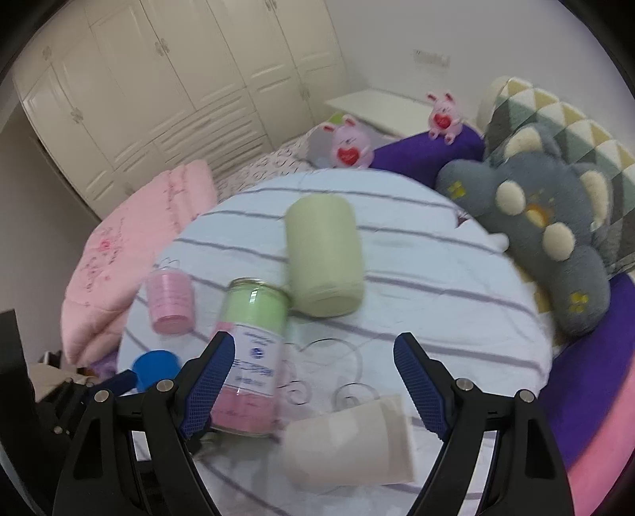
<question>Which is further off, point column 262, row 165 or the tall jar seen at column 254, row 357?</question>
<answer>Point column 262, row 165.</answer>
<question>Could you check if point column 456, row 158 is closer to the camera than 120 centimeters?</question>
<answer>Yes.</answer>
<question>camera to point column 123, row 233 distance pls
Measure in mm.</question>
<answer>881 millimeters.</answer>
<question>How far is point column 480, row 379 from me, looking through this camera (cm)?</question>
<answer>15.8 centimeters.</answer>
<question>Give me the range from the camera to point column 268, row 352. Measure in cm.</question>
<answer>18.5 centimeters.</answer>
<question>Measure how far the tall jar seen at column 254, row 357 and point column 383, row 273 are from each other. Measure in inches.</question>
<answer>6.0 inches.</answer>
